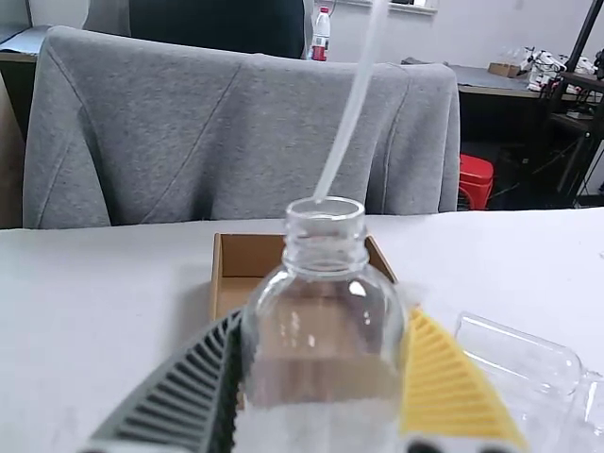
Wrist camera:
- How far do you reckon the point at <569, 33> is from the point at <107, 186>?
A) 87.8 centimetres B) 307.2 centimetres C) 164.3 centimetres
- B
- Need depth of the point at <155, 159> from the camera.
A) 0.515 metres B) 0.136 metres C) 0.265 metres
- A
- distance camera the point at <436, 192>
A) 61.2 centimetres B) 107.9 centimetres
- A
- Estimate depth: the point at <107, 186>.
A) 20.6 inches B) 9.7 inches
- A
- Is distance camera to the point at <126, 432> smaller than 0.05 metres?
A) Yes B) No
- B
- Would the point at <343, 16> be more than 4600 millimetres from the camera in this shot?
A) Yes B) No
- B
